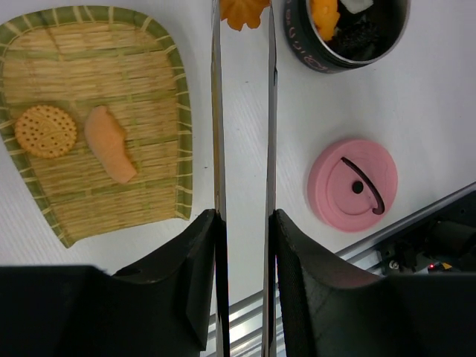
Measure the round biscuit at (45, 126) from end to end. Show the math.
Actual size: about 4.9 cm
Opposite edges: (45, 105), (45, 158)
Size in pixels = 158 - 105 = 53 px
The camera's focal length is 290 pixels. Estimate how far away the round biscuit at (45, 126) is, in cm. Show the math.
Depth = focal length * actual size / size in pixels = 290 * 4.9 / 53 = 26.8 cm
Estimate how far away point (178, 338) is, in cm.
7.1
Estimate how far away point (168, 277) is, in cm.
6.4
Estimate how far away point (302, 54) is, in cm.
31.6
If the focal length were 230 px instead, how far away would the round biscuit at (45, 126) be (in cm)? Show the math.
Depth = focal length * actual size / size in pixels = 230 * 4.9 / 53 = 21.3 cm
